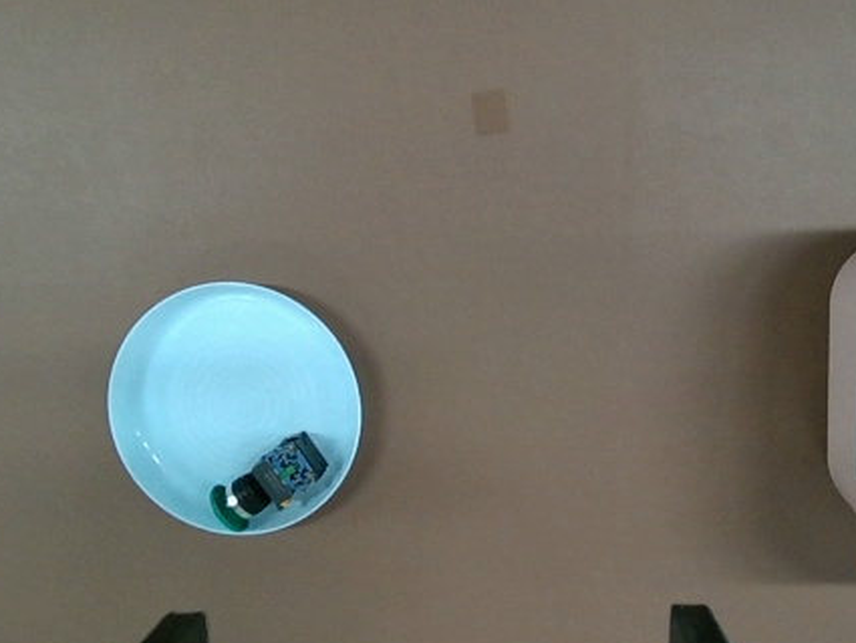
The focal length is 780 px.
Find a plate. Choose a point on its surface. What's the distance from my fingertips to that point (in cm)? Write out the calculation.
Where the fingertips would meet: at (444, 622), depth ≈ 16.4 cm
Plate: at (230, 367), depth ≈ 57.0 cm
Ahead = object depth − fingertip depth = 57.0 − 16.4 = 40.6 cm
Right of the fingertips ≈ -18.2 cm
Down from the fingertips ≈ -3.3 cm
Distance = √(ahead² + right² + down²) = √(40.6² + (-18.2)² + (-3.3)²) = 44.6 cm
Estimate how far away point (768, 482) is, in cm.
56.3
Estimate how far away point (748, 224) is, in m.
0.542
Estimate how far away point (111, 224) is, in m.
0.565
